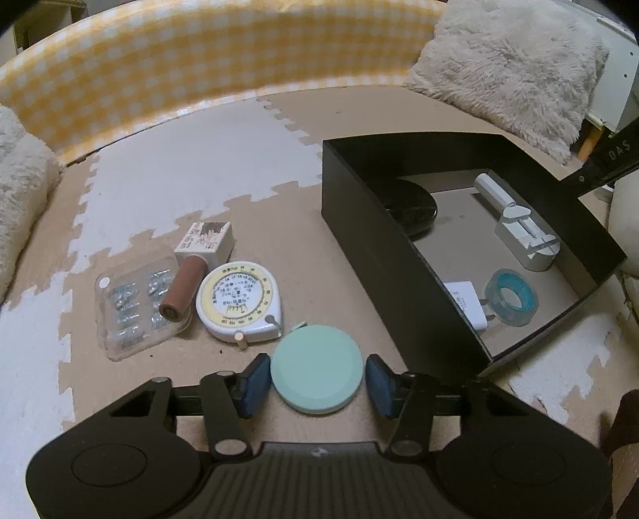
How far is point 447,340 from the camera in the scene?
0.12 meters

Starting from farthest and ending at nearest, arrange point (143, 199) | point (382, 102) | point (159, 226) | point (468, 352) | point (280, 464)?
point (382, 102)
point (143, 199)
point (159, 226)
point (468, 352)
point (280, 464)

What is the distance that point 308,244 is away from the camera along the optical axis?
223 mm

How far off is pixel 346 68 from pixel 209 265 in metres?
0.49

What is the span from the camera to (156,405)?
0.249 feet

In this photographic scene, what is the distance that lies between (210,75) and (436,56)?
423 millimetres

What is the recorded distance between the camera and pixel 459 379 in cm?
11.8

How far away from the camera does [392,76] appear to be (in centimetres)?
48.8

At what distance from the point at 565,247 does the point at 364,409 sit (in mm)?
231

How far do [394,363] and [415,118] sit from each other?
396mm

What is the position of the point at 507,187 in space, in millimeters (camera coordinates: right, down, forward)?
(193, -106, 246)

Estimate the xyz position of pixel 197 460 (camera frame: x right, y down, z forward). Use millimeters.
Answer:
(-26, 37, 53)

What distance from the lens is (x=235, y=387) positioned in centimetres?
10.5

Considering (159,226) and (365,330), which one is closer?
(365,330)

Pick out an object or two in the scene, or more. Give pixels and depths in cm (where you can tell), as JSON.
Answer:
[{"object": "white round tape measure", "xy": [239, 301], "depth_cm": 17.1}, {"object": "yellow checkered wall", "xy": [199, 67], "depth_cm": 33.5}, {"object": "small white box", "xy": [208, 239], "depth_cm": 19.0}, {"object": "mint green round disc", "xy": [318, 367], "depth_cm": 14.9}, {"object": "clear plastic pack", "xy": [133, 308]}, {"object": "black box", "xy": [383, 256], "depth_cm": 15.6}]

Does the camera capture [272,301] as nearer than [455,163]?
Yes

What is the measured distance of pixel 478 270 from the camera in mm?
210

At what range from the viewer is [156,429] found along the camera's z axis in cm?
6.2
